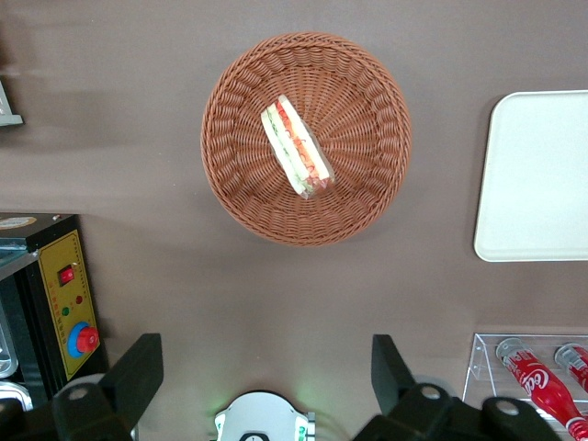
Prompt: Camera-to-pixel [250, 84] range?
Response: 0.503 m.

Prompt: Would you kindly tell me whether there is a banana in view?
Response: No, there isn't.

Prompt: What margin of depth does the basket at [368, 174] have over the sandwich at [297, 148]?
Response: 0.087 m.

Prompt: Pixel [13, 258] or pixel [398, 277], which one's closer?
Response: Pixel [13, 258].

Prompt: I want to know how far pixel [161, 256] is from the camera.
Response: 0.619 m.

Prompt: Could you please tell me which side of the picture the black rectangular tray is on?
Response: The rectangular tray on the right side is actually white, not black.

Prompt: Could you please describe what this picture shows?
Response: A wrapped sandwich lies in a round brown wicker basket on a grey surface, with a white tray and red bottles in a clear holder on the right, a black and yellow device on the left, and dark gripper parts along the bottom edge.

